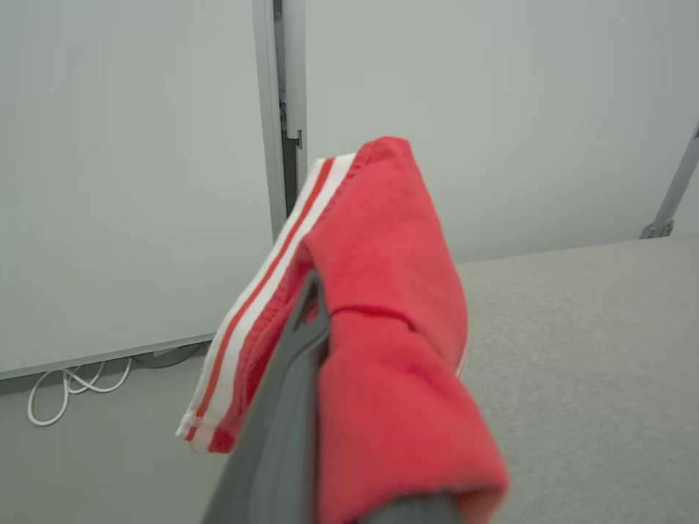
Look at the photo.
farther item, pixel [548, 397] vs pixel [168, 263]: Pixel [168, 263].
depth reading for pixel [20, 398]: 69.2 cm.
measured depth of pixel [471, 250]: 89.1 cm.
camera depth of pixel [107, 506]: 53.7 cm.
